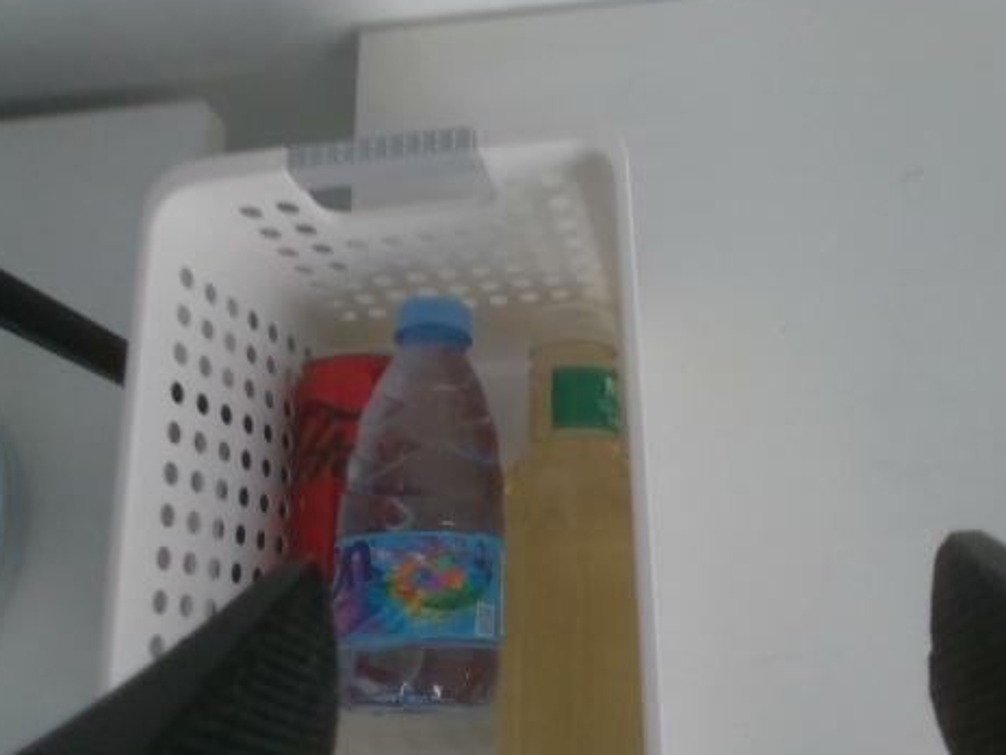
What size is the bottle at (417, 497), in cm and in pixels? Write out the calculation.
Actual size ≈ 15.8 cm
Edges: (417, 298), (417, 710)
Apparent size = 710 − 298 = 412 px
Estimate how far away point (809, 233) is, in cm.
47.1
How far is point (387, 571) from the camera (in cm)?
34.0
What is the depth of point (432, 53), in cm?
53.5
